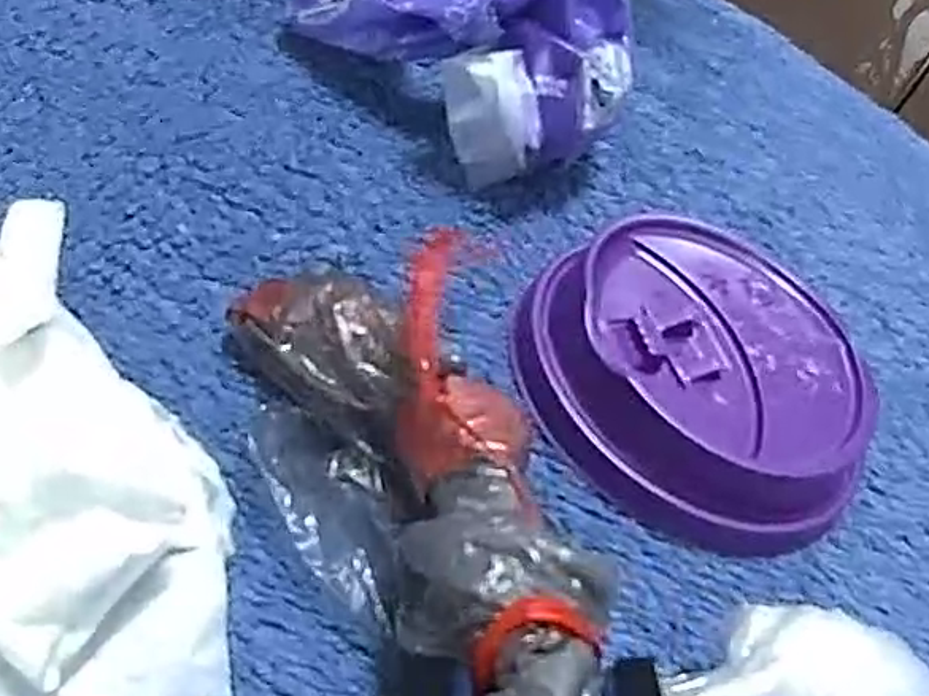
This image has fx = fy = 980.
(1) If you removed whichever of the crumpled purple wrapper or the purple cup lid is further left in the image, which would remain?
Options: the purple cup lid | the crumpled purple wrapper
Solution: the purple cup lid
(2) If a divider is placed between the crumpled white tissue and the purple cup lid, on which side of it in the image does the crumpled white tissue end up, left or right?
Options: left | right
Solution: left
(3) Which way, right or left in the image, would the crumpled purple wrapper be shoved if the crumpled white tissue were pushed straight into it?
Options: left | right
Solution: right
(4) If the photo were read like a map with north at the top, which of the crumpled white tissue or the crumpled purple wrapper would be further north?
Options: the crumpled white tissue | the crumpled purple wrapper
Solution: the crumpled purple wrapper
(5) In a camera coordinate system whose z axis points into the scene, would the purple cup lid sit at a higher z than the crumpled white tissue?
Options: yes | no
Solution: yes
